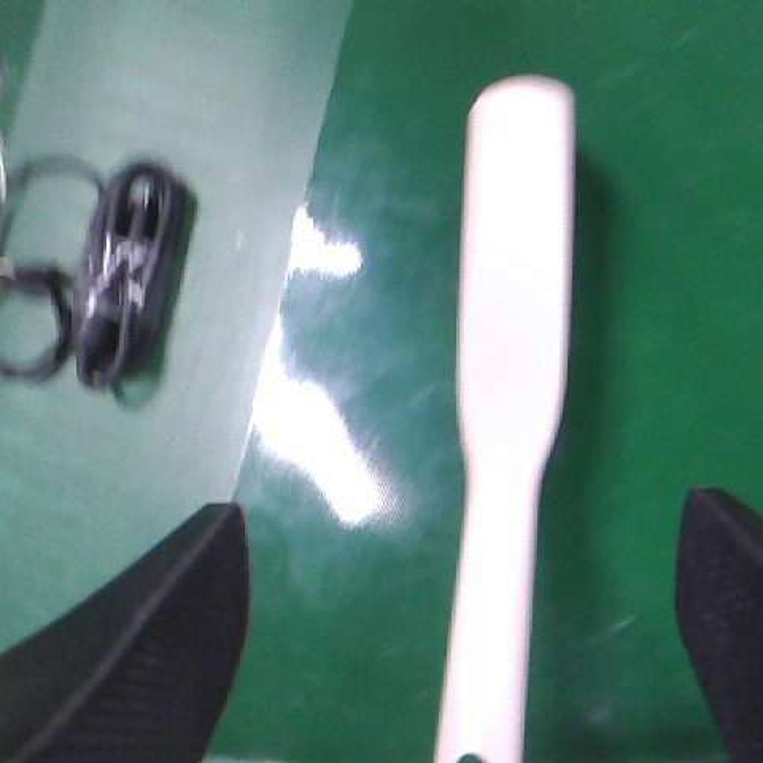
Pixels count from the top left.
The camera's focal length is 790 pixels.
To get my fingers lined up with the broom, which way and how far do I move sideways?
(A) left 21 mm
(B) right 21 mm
B
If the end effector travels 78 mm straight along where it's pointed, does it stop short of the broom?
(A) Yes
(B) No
A
